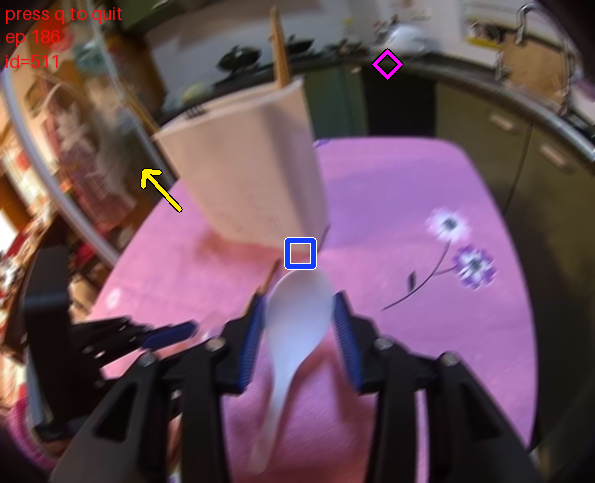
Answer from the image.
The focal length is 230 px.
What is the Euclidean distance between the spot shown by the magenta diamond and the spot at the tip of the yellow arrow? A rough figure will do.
Approximately 1332 millimetres
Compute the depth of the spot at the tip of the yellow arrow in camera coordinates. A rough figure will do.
Approximately 1002 millimetres
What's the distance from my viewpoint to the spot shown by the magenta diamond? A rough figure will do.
Approximately 722 millimetres
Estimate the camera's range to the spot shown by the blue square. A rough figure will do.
Approximately 240 millimetres
